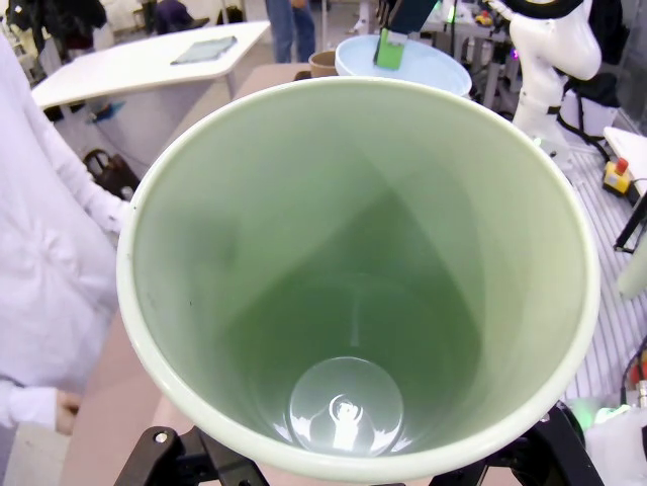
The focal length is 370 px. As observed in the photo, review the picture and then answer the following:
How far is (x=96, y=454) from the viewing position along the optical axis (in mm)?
341

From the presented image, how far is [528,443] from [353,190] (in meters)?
0.103

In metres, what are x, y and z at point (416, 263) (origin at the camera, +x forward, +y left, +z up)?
(0.143, -0.037, -0.006)

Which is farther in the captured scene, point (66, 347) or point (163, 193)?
point (66, 347)

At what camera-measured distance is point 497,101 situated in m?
2.545

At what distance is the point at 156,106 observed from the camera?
9.057ft

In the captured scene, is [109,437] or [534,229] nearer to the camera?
[534,229]

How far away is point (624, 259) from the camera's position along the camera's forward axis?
0.675 meters

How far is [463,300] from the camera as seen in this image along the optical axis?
0.127 m

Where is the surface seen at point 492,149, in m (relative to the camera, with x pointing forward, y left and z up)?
(0.099, -0.050, 0.030)

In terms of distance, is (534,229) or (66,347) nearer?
(534,229)

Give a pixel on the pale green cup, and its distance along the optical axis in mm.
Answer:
[355, 253], 153 mm

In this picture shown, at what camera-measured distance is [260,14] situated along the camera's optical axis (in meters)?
3.658

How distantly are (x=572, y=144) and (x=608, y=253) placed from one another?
0.472 m

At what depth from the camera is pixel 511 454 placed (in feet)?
0.259

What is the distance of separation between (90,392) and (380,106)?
1.618 ft

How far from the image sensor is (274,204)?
12.9 cm

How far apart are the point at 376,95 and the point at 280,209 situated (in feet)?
0.171
